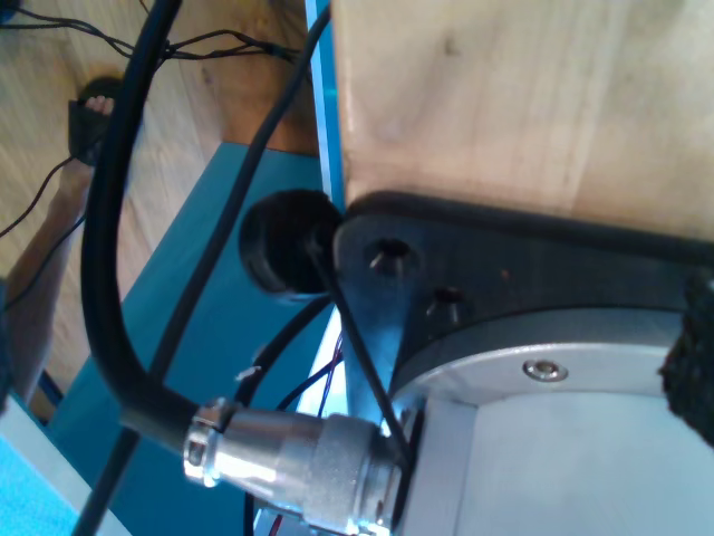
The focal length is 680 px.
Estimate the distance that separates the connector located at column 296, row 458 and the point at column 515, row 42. 9.8 centimetres
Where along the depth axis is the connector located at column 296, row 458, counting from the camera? 15.1 centimetres
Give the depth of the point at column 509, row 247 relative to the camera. 12.4 centimetres
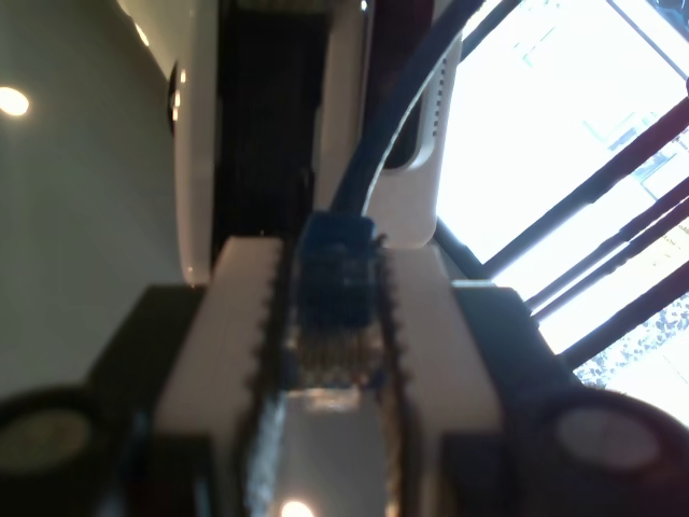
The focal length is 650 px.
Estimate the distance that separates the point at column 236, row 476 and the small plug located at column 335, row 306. 4.0 centimetres
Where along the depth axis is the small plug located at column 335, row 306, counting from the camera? 10.6 centimetres
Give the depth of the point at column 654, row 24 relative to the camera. 241.1 centimetres
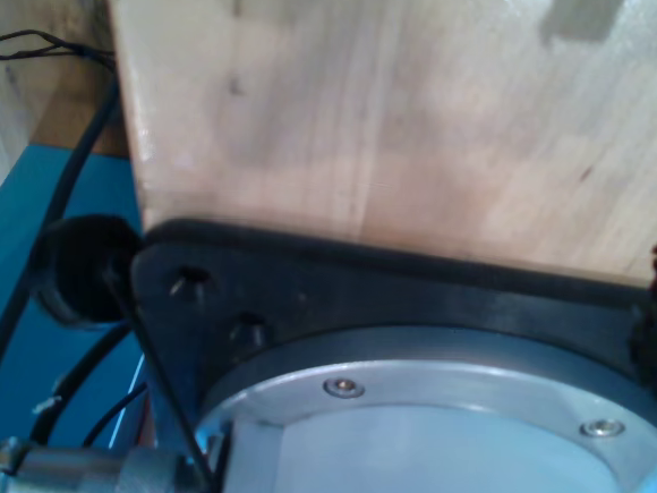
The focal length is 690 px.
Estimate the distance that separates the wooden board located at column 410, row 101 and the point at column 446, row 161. 1.3 centimetres
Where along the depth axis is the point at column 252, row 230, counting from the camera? 13.1 centimetres
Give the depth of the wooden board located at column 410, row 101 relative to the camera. 10.7 centimetres
